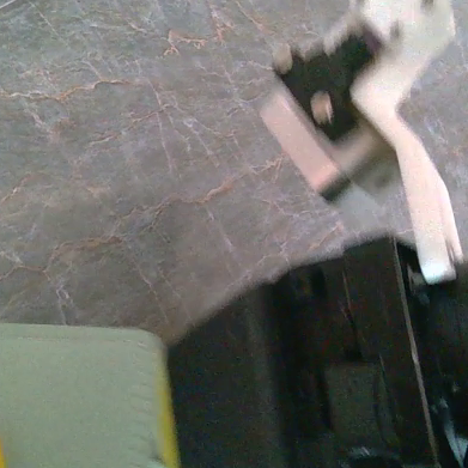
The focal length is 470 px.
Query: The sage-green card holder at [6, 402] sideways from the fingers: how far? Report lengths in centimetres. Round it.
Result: Just about 5 centimetres to the left.
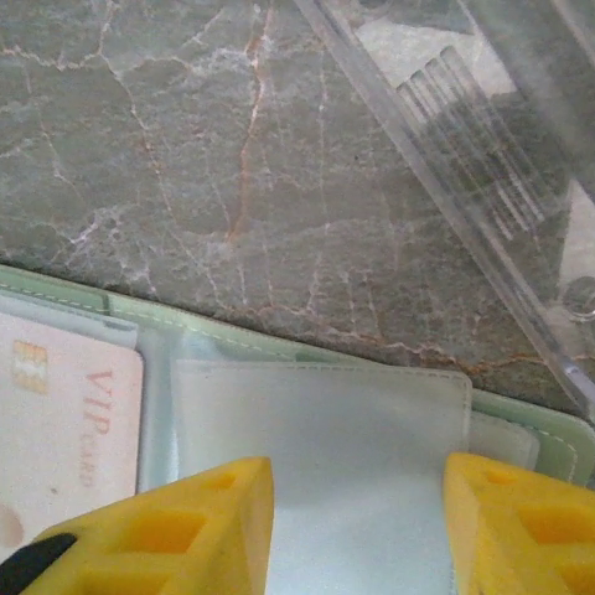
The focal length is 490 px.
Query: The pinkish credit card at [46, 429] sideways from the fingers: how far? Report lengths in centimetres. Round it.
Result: Just about 8 centimetres to the left.
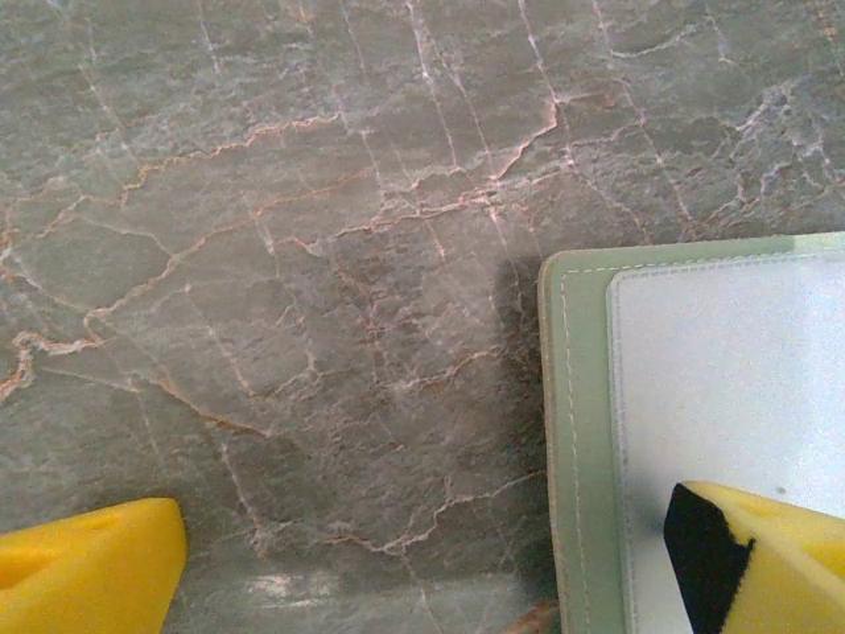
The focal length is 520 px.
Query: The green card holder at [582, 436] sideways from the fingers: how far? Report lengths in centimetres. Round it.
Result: Just about 3 centimetres to the right.
